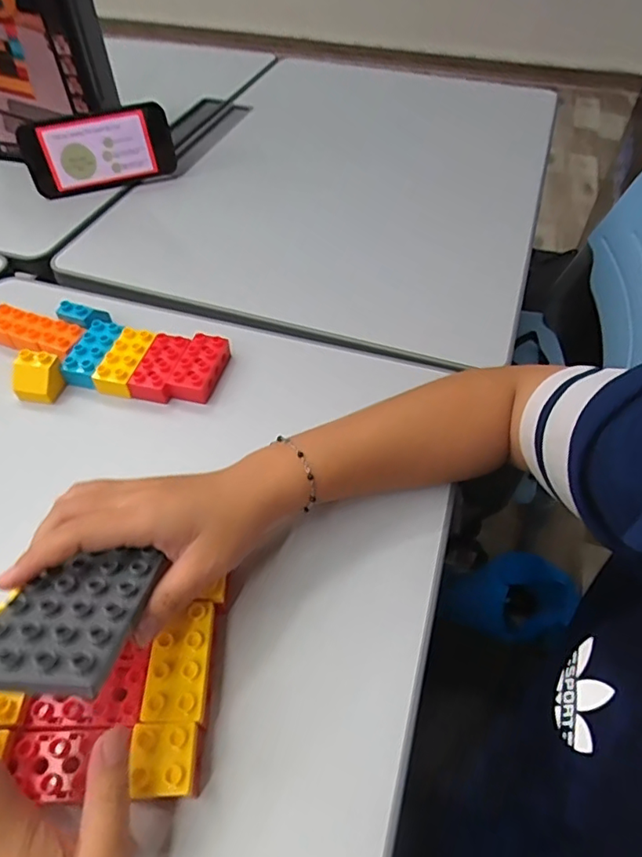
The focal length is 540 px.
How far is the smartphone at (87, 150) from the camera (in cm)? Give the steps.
Edges: (25, 163), (171, 134)
Actual span parallel to the image plane ≈ 18.4 cm
Span in pixels = √((171 - 25)² + (163 - 134)²) = 149 px
Depth = focal length · actual span / span in pixels = 540 · 18.4 / 149 = 66.7 cm
